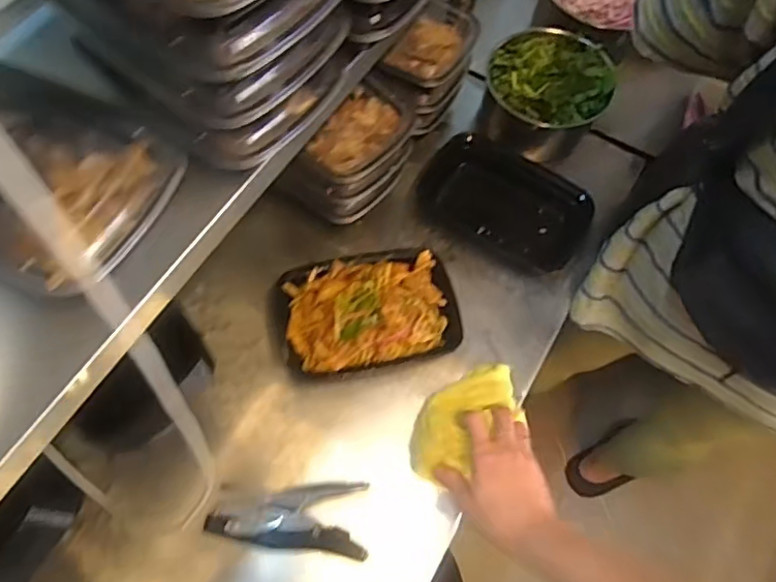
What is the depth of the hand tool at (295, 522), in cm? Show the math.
Edge pixels: (202, 528), (348, 533)
Actual size across the line of sight ≈ 14.8 cm
Apparent size = √((348 − 202)² + (533 − 528)²) = 146 px
Focal length ≈ 580 px
Depth = focal length × actual size / apparent size = 580 × 14.8 / 146 = 58.8 cm
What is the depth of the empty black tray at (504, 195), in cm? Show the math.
Edge pixels: (423, 168), (581, 246)
Actual size across the line of sight ≈ 22.7 cm
Apparent size = √((581 − 423)² + (246 − 168)²) = 176 px
Depth = focal length × actual size / apparent size = 580 × 22.7 / 176 = 74.8 cm
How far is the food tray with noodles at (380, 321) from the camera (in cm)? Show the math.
Edge pixels: (279, 330), (454, 292)
Actual size across the line of sight ≈ 20.7 cm
Apparent size = √((454 − 279)² + (330 − 292)²) = 179 px
Depth = focal length × actual size / apparent size = 580 × 20.7 / 179 = 67.1 cm
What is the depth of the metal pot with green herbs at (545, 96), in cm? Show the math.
Edge pixels: (572, 32), (517, 153)
Actual size across the line of sight ≈ 18.1 cm
Apparent size = √((572 − 517)² + (153 − 32)²) = 133 px
Depth = focal length × actual size / apparent size = 580 × 18.1 / 133 = 78.9 cm
